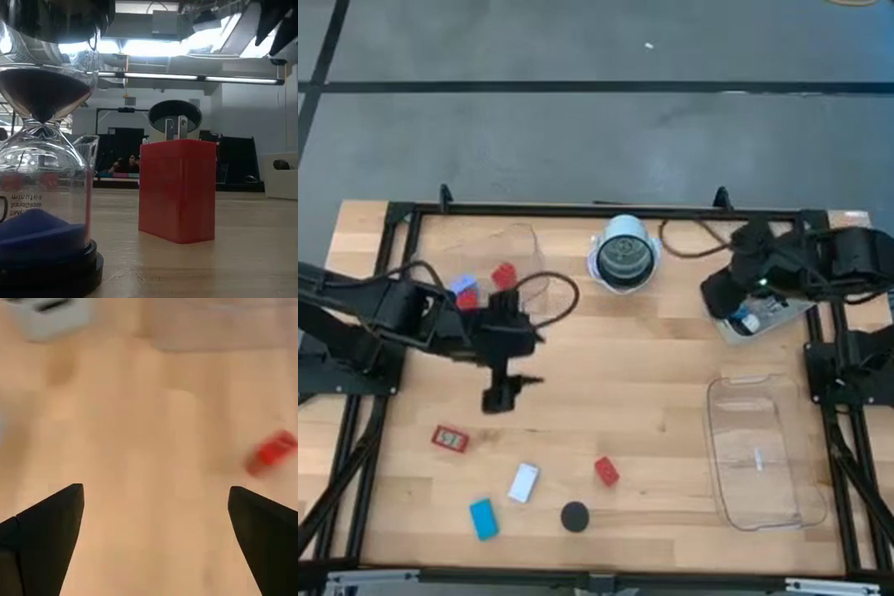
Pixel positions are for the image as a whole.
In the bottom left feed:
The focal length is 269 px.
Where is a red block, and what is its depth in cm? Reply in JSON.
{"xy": [274, 451], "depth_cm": 30.0}
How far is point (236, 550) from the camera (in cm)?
31.2
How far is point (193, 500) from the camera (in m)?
0.337
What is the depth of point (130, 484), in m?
0.349
